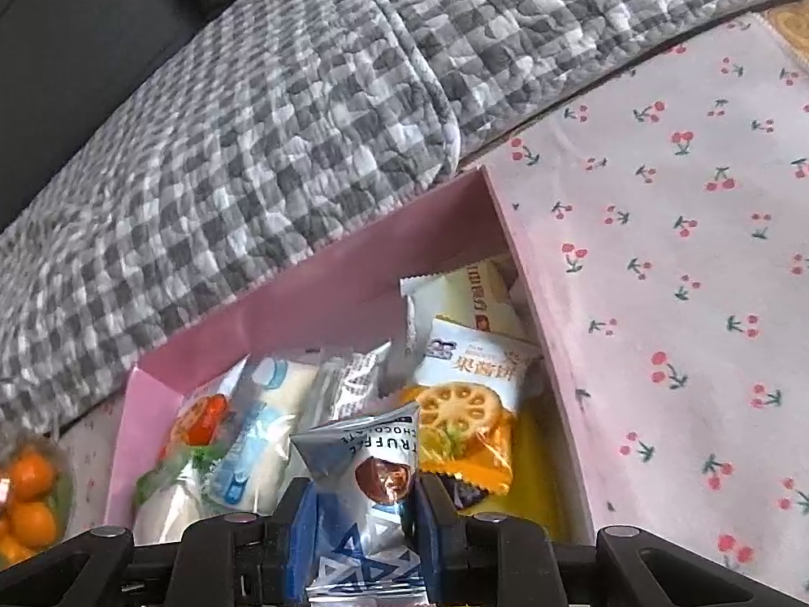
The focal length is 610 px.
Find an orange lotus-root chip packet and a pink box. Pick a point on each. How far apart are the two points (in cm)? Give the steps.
Orange lotus-root chip packet: pixel (469, 379), depth ≈ 21.7 cm
Pink box: pixel (342, 294), depth ≈ 32.7 cm
Difference in the image plane ≈ 6.4 cm
Depth difference = 32.7 - 21.7 = 11.0 cm
Straight-line distance = √(difference in the image plane² + depth difference²) = √(6.4² + 11.0²) = 12.7 cm
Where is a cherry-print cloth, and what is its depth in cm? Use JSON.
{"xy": [793, 345], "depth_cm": 18.6}
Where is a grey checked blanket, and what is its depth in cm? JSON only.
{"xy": [342, 88], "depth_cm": 34.6}
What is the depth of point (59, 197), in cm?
72.5
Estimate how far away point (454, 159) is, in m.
0.316
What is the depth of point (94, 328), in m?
0.418
